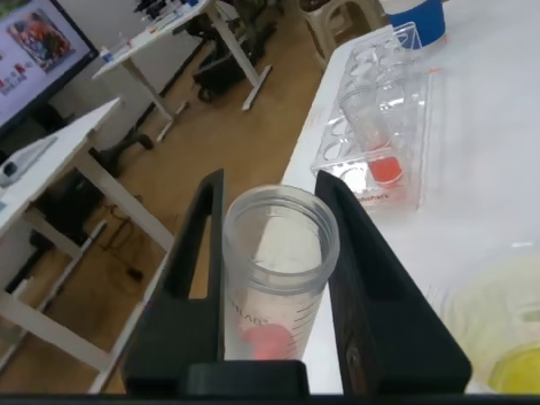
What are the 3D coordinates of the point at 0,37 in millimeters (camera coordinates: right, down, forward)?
(-1891, -1161, 2431)

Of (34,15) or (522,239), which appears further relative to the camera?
(34,15)

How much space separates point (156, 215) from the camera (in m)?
2.21

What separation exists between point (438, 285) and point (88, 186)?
2.99 metres

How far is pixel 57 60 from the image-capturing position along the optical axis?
108.57 inches

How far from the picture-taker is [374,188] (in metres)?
0.37

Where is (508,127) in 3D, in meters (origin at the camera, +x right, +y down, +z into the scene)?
(0.230, -0.072, 0.374)

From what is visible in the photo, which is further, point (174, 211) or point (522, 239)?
point (174, 211)

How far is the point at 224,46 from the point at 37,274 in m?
2.35

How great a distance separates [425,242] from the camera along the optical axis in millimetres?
333

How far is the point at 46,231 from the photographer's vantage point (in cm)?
220.6

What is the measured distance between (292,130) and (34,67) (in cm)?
204.7

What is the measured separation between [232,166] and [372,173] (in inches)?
71.49

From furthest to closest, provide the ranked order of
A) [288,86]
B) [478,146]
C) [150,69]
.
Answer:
[150,69] → [288,86] → [478,146]

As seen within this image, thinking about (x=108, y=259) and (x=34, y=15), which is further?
(x=34, y=15)

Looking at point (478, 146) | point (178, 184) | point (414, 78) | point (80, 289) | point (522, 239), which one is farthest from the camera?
point (178, 184)

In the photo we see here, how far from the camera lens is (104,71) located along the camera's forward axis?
2661mm

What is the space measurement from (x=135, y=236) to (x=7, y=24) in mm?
1853

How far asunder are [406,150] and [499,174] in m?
0.10

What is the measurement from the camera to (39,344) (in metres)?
1.89

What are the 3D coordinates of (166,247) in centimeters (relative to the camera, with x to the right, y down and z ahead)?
(-51.3, 22.2, 180.6)

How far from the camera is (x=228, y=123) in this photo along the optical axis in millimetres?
2606

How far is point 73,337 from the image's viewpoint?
1.36 metres
